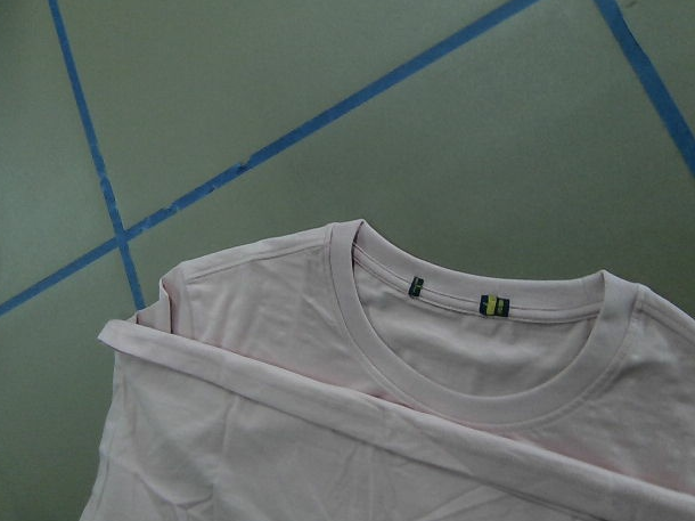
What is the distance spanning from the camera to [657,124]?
300 mm

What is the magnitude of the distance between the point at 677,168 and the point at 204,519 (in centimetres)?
38.9

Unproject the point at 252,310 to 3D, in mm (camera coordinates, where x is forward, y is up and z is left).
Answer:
(390, -37, 70)

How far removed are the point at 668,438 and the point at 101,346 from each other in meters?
0.412

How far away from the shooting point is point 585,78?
0.317m

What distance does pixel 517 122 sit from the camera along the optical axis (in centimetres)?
33.0

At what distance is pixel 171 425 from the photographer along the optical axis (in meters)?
0.406

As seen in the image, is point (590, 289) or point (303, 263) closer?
point (590, 289)

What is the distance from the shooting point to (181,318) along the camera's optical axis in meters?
0.414

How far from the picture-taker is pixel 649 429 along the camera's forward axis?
0.287 meters

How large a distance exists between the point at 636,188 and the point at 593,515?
187mm

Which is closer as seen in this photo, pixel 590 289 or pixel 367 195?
pixel 590 289

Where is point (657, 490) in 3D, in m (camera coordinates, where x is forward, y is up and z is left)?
(0.279, -0.123, -0.166)

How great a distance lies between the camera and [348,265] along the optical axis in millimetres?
361

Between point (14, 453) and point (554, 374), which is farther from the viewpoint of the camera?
point (14, 453)

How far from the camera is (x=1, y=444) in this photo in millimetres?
475

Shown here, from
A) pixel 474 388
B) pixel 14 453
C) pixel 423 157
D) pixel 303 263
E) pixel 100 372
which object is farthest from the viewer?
pixel 14 453

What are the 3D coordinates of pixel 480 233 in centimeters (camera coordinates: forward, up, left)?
(33.2, 1.7, -8.4)

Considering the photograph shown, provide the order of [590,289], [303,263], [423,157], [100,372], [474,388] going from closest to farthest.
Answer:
1. [590,289]
2. [474,388]
3. [423,157]
4. [303,263]
5. [100,372]

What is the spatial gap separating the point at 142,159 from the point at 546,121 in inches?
12.51

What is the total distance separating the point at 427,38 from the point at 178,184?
22.2cm

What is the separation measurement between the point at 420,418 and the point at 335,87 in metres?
0.237

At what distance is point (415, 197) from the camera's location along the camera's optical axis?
35.1 centimetres
